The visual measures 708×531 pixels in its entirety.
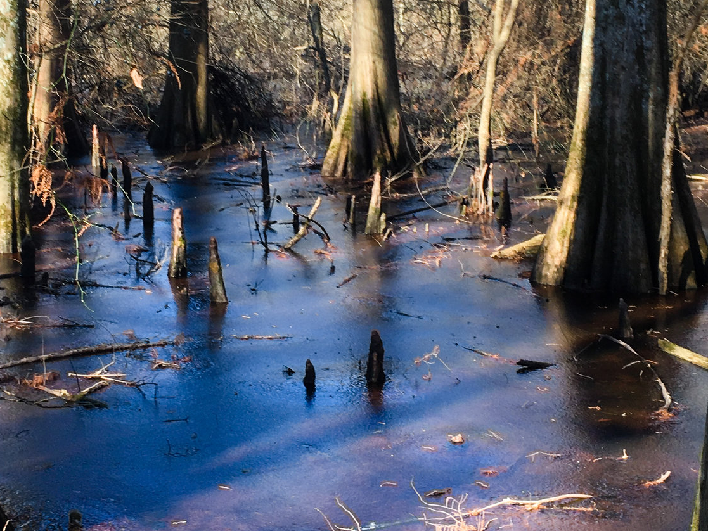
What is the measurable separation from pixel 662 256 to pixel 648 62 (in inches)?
70.5

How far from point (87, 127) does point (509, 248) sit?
12.7 metres

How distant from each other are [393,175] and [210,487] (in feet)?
38.9

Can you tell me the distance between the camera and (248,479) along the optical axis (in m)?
6.77

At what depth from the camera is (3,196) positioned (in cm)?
1212

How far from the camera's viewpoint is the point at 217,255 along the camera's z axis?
35.5 ft

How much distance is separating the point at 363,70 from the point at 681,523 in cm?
1275

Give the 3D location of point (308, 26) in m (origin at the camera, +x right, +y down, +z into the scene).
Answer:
(-0.99, -5.21, 24.84)

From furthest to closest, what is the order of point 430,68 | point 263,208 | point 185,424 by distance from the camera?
point 430,68 > point 263,208 > point 185,424

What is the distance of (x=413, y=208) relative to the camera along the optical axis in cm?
1577

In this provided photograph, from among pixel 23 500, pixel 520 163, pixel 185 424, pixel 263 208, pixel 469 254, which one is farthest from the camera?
pixel 520 163

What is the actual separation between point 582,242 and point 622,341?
184cm

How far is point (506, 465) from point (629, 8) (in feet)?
17.5

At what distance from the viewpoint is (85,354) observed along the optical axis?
896 centimetres

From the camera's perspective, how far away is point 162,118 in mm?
22642

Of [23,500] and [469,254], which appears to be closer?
[23,500]

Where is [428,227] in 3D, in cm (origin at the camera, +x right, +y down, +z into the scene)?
(92, -48, 1442)

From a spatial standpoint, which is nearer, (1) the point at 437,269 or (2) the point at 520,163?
(1) the point at 437,269

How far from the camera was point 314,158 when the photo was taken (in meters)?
21.2

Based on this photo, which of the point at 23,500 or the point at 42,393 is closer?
the point at 23,500

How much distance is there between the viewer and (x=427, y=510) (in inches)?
247

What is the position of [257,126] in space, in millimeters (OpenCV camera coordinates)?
(-2083, -2982, 24381)

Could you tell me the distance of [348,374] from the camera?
342 inches
